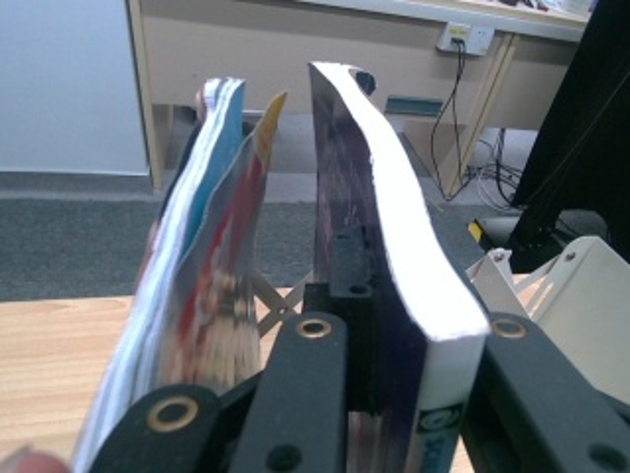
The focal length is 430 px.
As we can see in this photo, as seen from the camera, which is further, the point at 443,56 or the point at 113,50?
the point at 443,56

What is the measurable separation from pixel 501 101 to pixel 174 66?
1.154 meters

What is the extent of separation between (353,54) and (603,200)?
1.001m

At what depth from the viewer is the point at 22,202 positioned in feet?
4.813

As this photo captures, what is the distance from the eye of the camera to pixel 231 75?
4.452ft

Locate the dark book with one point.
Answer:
(384, 296)

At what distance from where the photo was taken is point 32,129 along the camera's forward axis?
4.535ft

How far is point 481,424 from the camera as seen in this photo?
0.217ft

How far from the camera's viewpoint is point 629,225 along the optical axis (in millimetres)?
1401

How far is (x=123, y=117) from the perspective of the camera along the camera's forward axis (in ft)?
4.575

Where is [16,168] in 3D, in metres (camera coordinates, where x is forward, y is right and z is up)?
(1.462, -0.984, 0.224)

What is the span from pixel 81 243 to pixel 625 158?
1.752m

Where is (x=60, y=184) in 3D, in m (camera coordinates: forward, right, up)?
(1.510, -0.872, 0.179)

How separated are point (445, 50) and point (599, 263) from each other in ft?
4.112

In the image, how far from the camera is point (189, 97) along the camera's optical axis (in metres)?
1.386

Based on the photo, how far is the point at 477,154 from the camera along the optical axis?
6.360ft

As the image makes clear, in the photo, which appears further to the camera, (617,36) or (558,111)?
(558,111)

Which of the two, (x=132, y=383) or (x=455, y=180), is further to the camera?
(x=455, y=180)
